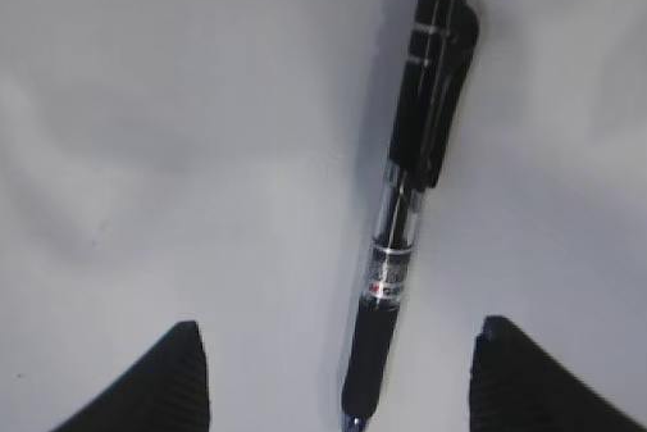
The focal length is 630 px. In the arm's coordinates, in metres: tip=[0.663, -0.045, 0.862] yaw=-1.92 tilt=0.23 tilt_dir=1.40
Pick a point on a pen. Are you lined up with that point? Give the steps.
Pen: pixel (445, 30)
Spot straight below the gripper: (375, 210)
Error right in the image ≈ 0.015 m
Error up in the image ≈ 0.048 m
Image right, in the arm's axes = (cos(yaw), sin(yaw)) = (cos(-1.92), sin(-1.92)) = (-0.342, -0.940)
Image up, in the arm's axes = (-sin(yaw), cos(yaw)) = (0.940, -0.342)
Move = error right × image right + error up × image up = 0.015 × (-0.342, -0.940) + 0.048 × (0.940, -0.342) = (0.040, -0.031) m
New position = tip + move = (0.663, -0.045) + (0.040, -0.031) = (0.703, -0.076) m
Distance to move = √(0.040² + (-0.031)²) = 0.051 m
Lined up (within 0.02 m)? 0.051 ≥ 0.02, so no
